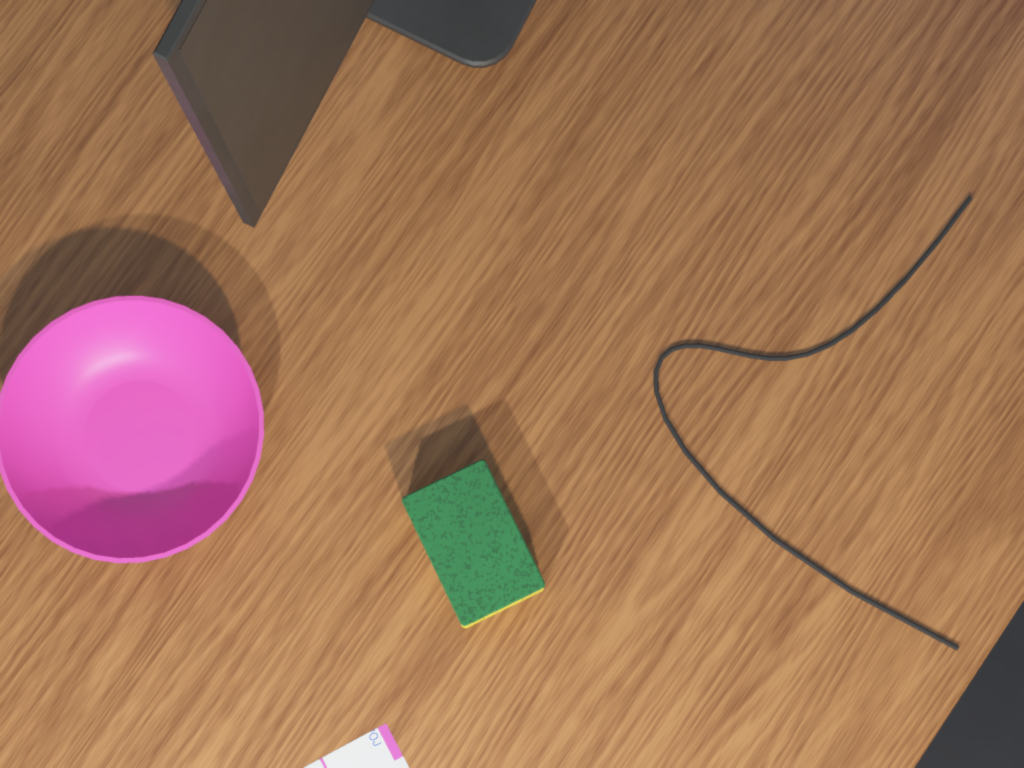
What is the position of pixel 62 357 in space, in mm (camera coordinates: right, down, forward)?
(-295, -17, 1404)

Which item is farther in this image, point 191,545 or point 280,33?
point 191,545

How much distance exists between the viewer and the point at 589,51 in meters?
1.461

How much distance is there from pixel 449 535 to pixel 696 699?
0.641 feet

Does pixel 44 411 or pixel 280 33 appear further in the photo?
pixel 44 411

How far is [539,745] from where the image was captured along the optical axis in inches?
54.80

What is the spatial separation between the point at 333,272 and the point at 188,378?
0.120 meters

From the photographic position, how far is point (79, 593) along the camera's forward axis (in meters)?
1.405

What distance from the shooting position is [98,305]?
1388 millimetres

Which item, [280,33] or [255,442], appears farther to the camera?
[255,442]

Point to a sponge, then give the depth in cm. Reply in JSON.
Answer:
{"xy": [473, 543], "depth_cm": 137.3}

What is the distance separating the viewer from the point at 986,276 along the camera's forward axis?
1.439m

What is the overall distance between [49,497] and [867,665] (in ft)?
1.789

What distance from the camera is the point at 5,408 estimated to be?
4.529 feet

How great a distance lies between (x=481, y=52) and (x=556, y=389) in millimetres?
235

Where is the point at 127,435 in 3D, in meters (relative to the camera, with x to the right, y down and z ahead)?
(-0.255, 0.034, 1.417)

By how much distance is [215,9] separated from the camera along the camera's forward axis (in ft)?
3.389

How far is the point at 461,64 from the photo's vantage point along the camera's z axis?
1.460 m
